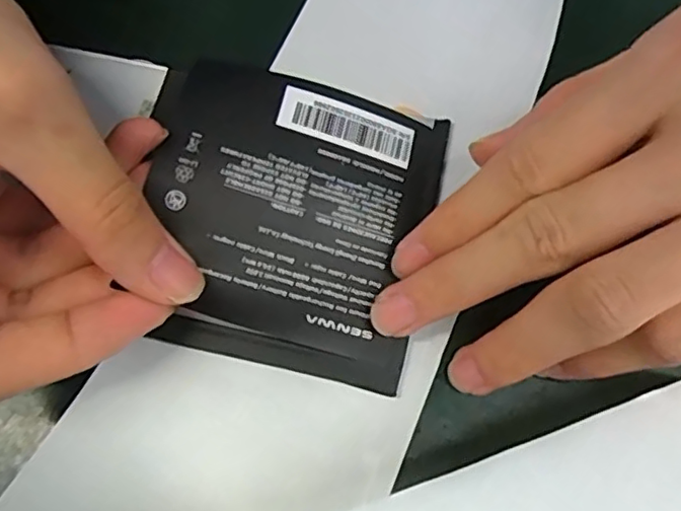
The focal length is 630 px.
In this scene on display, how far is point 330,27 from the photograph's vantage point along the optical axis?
224mm

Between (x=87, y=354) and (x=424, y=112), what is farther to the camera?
(x=424, y=112)

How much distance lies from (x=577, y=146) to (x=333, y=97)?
79mm

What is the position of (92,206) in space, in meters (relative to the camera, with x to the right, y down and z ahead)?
(-0.060, -0.012, 0.150)

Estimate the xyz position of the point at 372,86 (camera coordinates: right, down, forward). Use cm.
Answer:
(1.1, -5.9, 21.8)

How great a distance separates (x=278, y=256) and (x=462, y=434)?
0.07m

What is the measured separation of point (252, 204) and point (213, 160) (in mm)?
17

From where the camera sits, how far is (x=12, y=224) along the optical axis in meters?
0.18

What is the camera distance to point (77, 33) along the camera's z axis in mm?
234

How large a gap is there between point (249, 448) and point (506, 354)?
0.07 meters

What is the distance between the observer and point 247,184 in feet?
0.59

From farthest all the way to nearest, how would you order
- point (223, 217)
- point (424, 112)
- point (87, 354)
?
point (424, 112) > point (223, 217) > point (87, 354)

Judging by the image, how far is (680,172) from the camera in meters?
0.13

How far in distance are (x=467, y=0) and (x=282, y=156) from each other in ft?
0.31

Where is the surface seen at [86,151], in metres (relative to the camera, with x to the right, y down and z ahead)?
(-0.060, -0.025, 0.148)

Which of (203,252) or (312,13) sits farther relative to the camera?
(312,13)

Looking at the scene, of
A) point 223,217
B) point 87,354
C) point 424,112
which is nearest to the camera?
point 87,354

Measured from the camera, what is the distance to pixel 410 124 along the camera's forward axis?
0.659 feet

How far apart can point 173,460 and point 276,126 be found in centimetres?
9.9

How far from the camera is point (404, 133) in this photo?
0.20 m

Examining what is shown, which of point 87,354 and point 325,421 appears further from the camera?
point 325,421

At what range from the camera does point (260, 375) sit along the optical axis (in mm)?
183

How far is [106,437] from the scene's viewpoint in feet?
0.55
